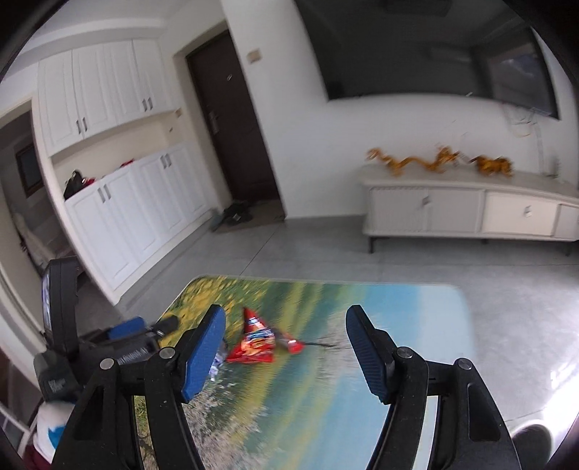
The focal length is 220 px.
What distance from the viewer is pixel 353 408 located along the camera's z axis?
200 millimetres

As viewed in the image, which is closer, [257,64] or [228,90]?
[257,64]

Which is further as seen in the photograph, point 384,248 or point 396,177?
point 384,248

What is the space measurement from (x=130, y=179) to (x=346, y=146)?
1.730 m

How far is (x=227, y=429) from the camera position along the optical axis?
8.20 inches

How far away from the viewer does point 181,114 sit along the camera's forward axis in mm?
1840

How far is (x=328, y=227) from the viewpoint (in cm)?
150.4

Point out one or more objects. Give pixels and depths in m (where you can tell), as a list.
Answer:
- dark door (232, 127): 2.000 m
- red snack bag (255, 342): 0.278 m
- purple wrapper (217, 362)

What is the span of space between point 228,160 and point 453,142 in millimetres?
2140

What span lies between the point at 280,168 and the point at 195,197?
4.057 feet

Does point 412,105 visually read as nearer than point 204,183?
Yes

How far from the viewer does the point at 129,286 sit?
5.113ft

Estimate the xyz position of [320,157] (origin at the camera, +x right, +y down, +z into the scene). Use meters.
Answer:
(0.210, -0.568, 1.246)

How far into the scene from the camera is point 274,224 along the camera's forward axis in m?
1.797

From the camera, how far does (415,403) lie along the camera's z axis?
0.049 metres

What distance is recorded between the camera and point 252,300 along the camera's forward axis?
0.410m

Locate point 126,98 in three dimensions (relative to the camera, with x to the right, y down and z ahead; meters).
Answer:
(-1.460, -1.407, 1.274)

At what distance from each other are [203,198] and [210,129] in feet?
2.596
